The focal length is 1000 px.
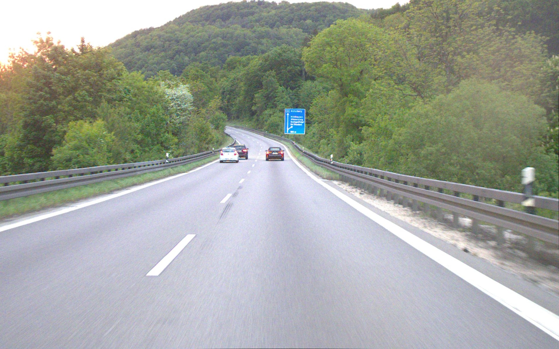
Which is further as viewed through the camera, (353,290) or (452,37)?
(452,37)

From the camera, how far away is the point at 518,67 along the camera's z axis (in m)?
66.4

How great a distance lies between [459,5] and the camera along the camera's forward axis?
76.4m

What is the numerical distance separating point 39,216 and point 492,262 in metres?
12.0

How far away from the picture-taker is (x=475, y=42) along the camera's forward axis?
247 ft

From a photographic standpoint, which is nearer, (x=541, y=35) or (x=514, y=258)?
(x=514, y=258)

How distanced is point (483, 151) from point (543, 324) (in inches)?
2097

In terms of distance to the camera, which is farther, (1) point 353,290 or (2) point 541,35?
(2) point 541,35

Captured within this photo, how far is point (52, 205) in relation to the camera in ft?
86.6

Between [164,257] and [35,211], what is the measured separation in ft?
35.5

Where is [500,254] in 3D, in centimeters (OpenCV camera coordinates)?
(351, 130, 1571)

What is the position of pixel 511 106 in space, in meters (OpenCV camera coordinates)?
(14.19, -3.90, 60.59)

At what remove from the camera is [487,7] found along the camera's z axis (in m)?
79.7

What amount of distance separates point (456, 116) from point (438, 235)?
1735 inches

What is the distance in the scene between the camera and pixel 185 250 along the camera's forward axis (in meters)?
15.6

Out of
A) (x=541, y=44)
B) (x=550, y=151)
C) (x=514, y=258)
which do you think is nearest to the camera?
(x=514, y=258)

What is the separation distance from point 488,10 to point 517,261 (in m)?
65.2

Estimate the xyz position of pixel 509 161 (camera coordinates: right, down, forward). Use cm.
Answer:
(1426, -58, 6131)

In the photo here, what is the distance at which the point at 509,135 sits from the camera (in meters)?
62.0

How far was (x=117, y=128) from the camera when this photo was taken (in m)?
55.3

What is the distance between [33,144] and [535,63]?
35967 mm

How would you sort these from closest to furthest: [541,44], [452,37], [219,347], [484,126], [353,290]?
[219,347]
[353,290]
[484,126]
[541,44]
[452,37]

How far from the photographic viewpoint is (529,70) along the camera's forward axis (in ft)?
216
